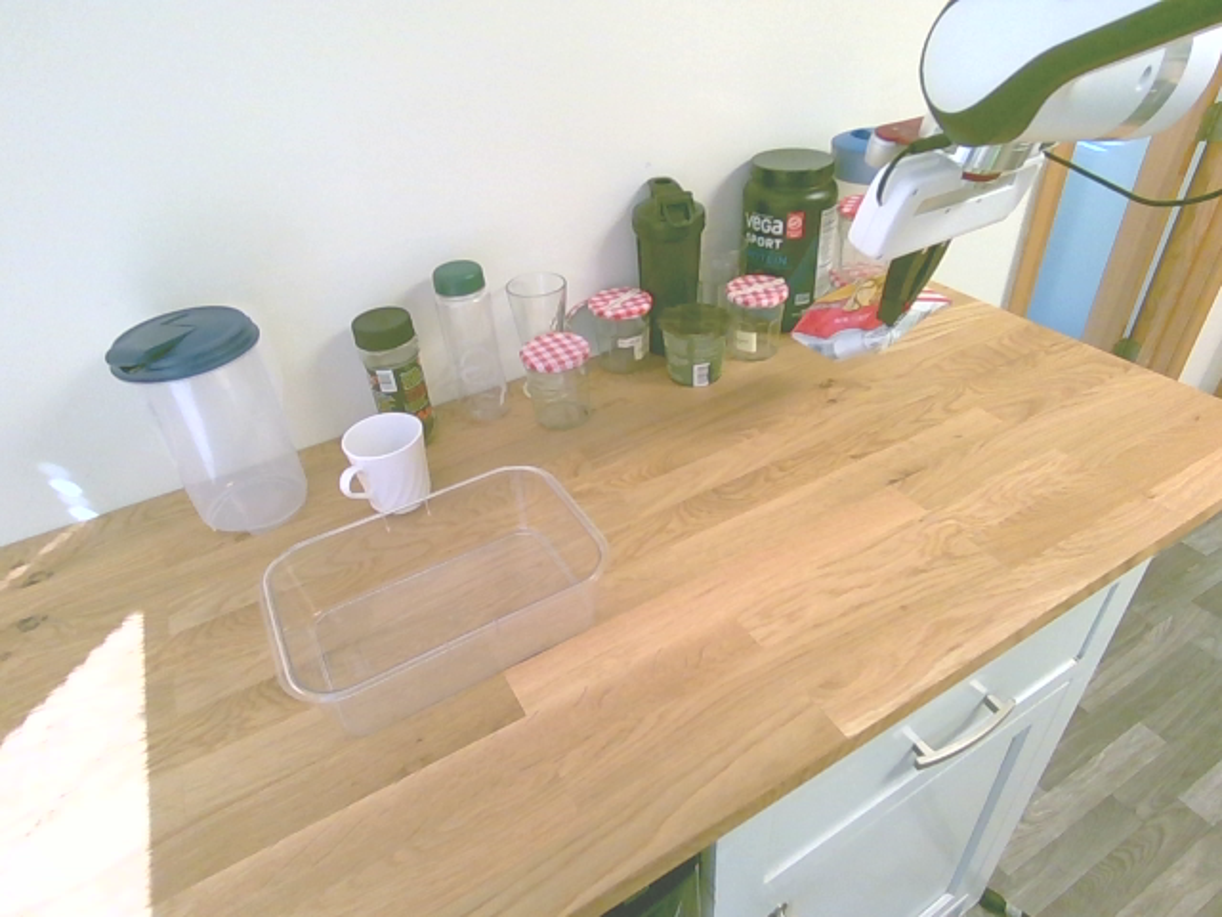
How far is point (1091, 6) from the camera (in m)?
0.386
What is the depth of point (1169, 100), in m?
0.466
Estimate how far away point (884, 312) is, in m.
0.740
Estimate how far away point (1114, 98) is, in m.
0.456
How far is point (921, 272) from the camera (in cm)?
69.2
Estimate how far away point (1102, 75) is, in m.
0.443
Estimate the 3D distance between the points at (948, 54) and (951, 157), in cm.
15.1
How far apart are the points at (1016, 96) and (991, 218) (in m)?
0.274
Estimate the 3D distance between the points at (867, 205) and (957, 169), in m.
0.073
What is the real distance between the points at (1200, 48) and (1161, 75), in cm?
2.7
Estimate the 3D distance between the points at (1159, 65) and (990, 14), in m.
0.112
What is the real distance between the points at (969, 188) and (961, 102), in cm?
19.2
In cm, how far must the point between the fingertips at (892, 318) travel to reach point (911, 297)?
3.4
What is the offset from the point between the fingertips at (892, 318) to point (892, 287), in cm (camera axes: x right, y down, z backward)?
-1.1, -2.4, 2.9
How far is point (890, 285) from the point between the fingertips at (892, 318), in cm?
4.0
